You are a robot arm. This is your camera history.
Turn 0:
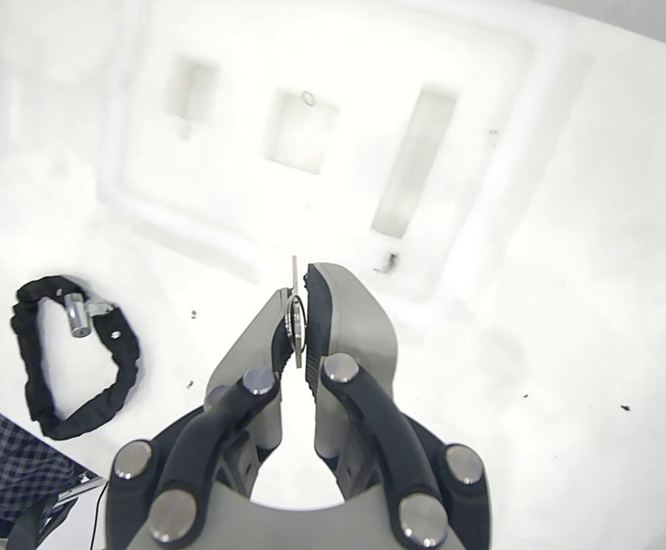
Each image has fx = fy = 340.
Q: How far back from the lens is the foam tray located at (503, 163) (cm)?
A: Looks like 21.8 cm.
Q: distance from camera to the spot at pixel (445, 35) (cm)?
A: I'd estimate 20.9 cm.
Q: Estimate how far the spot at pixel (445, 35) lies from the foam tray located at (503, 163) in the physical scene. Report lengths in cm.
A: Straight line: 8.8 cm.
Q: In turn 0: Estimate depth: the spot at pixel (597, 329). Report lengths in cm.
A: The camera is 25.0 cm from the spot at pixel (597, 329).
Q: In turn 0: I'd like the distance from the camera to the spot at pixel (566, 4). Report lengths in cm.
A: Depth: 22.1 cm.
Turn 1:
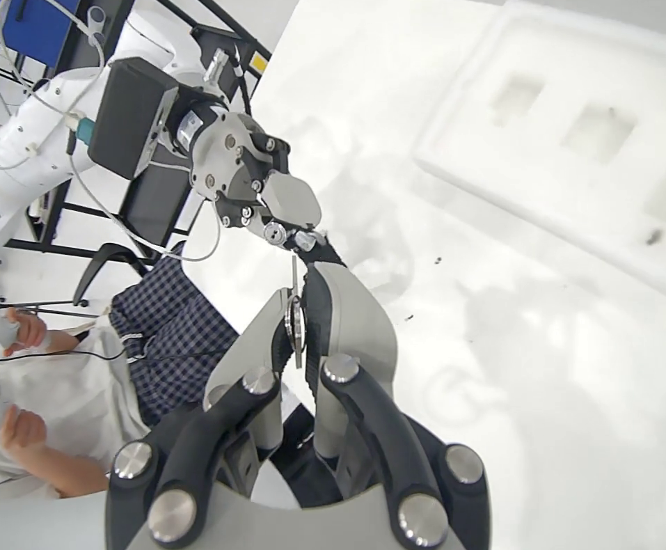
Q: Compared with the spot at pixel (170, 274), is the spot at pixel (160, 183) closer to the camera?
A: no
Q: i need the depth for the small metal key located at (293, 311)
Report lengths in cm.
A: 11.7 cm, roughly.
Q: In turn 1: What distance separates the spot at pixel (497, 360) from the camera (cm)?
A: Looks like 38.6 cm.
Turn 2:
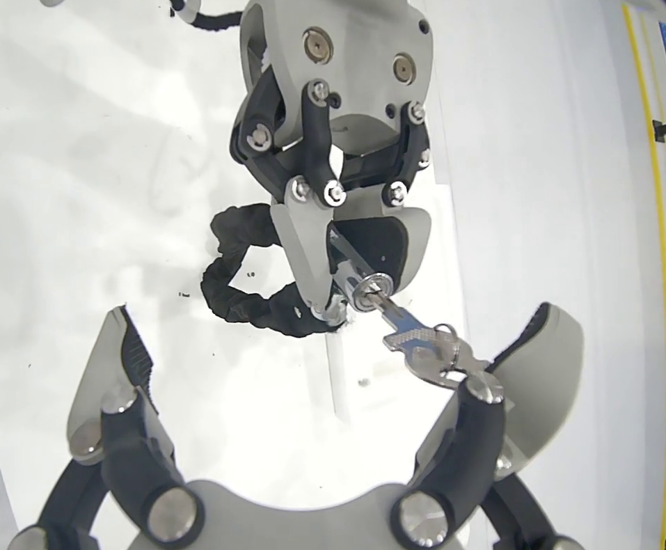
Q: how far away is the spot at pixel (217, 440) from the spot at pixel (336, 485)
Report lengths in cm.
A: Roughly 18.9 cm.
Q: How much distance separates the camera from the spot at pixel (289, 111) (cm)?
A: 12.0 cm.
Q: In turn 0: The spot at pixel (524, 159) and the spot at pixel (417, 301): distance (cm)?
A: It comes to 12.6 cm.
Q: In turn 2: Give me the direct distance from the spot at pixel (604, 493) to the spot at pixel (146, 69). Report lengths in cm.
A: It's about 269.0 cm.
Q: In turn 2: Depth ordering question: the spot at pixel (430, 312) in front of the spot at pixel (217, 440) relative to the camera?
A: no
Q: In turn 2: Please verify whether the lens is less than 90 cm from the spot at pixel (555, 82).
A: no
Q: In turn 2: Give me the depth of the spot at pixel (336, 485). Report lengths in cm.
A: Depth: 45.1 cm.
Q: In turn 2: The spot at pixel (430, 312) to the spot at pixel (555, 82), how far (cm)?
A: About 193.2 cm apart.
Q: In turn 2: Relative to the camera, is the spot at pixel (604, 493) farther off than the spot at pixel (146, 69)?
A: yes
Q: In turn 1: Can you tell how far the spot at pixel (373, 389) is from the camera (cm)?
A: About 8.2 cm from the camera.
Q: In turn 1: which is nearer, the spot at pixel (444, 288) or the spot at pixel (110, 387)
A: The spot at pixel (444, 288) is in front.
